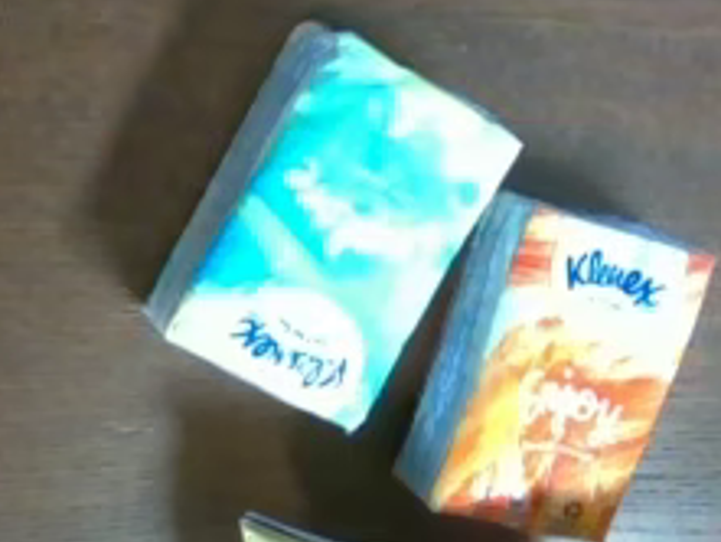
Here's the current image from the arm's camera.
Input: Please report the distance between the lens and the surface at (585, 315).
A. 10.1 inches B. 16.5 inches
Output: A
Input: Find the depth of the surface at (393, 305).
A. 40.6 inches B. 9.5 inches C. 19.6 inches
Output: B
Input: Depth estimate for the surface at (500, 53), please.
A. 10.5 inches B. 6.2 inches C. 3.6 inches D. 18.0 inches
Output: A
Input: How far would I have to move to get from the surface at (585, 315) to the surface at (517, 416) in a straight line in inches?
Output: 1.1 inches.
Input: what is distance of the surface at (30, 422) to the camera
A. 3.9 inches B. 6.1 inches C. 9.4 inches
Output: C
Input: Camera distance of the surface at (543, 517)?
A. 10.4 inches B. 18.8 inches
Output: A
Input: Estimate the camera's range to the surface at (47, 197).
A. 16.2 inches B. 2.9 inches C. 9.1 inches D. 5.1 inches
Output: C
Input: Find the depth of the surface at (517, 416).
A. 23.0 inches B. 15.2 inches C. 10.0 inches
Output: C
